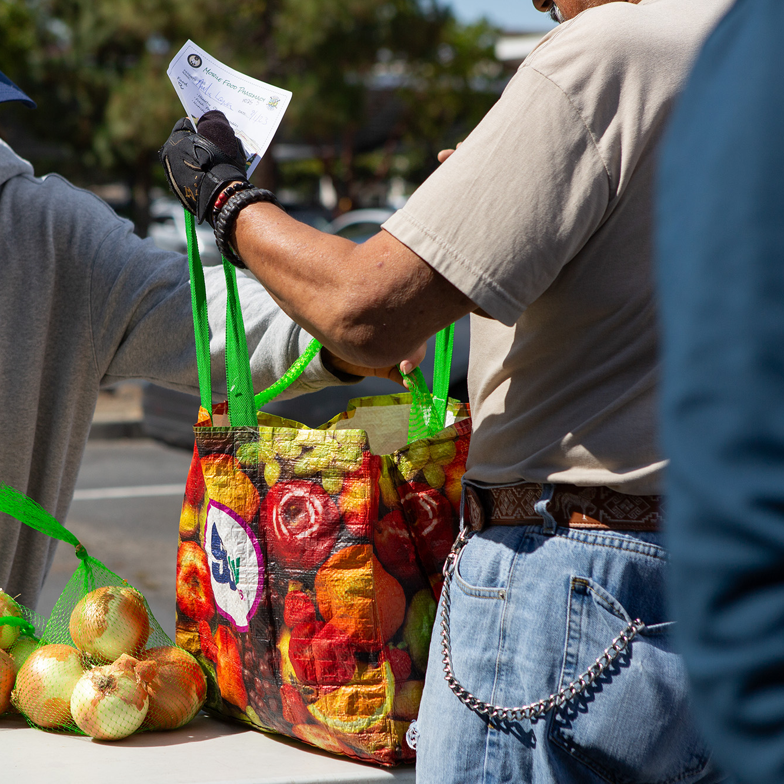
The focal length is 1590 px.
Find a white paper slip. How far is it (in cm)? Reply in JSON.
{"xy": [229, 98], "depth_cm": 176.5}
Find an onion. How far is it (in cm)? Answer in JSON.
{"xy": [113, 698], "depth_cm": 175.9}
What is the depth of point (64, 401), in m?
2.095
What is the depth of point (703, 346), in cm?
100.5
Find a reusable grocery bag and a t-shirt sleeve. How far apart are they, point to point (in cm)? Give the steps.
Reusable grocery bag: at (317, 550), depth ≈ 161.5 cm
T-shirt sleeve: at (509, 200), depth ≈ 139.4 cm
Gap across the image ≈ 36.6 cm
Depth gap = 161.5 - 139.4 = 22.1 cm
Total distance = √(gap across the image² + depth gap²) = √(36.6² + 22.1²) = 42.8 cm
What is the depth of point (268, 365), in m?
1.958
